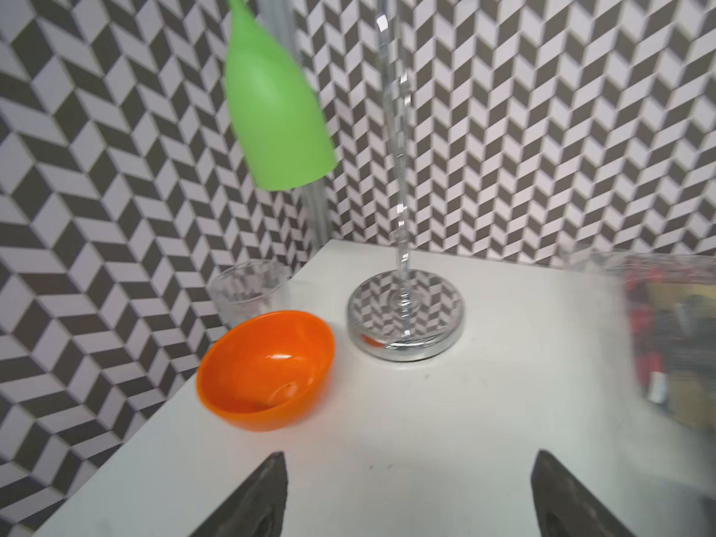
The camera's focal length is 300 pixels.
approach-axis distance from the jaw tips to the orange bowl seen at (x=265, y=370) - 19.7 centimeters.
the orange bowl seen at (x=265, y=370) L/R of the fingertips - Left.
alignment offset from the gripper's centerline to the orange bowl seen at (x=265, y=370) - Left 13.2 centimeters and down 15.1 centimeters.
